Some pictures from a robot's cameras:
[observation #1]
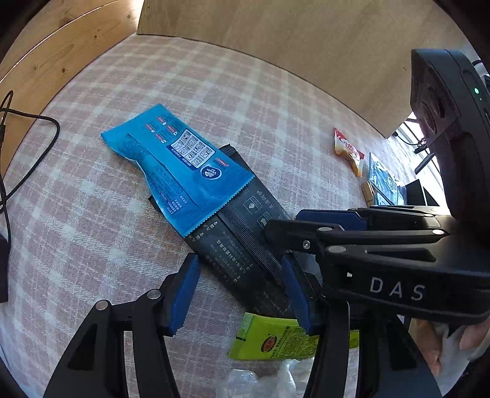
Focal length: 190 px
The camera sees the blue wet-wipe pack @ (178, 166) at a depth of 0.13 metres.
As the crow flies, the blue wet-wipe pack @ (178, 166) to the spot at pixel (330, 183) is 0.16 metres.
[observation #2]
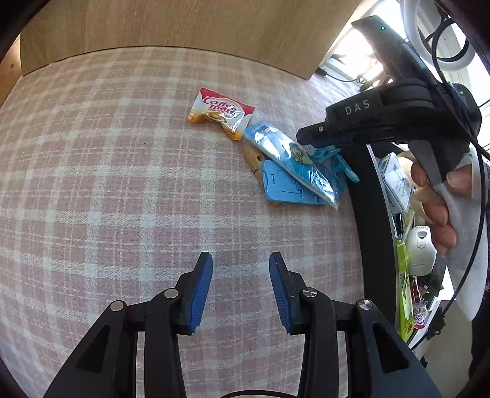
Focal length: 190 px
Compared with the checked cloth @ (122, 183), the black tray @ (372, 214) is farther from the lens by 0.05 metres.
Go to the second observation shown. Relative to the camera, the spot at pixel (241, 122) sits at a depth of 0.18 metres.
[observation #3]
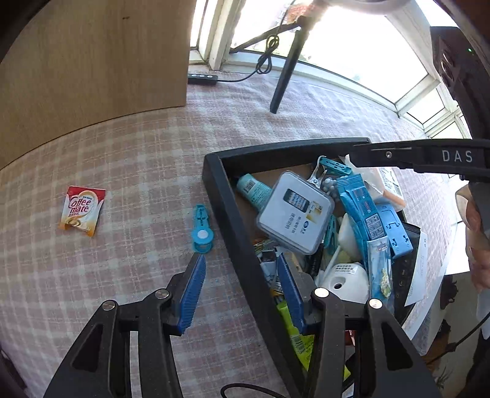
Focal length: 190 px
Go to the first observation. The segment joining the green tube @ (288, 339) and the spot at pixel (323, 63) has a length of 0.36 metres.
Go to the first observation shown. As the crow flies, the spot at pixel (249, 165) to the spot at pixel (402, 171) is 0.36 metres.
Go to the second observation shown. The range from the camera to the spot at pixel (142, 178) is 0.14 metres.
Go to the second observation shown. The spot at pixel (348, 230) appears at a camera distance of 0.20 metres.
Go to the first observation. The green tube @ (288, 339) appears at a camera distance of 0.10 metres.
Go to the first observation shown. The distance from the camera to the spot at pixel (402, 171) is 0.29 metres.
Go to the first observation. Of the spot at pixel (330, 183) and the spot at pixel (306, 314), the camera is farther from the spot at pixel (330, 183).
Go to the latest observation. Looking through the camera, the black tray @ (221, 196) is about 0.17 metres away.
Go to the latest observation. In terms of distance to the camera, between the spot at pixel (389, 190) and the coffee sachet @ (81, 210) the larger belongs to the spot at pixel (389, 190).
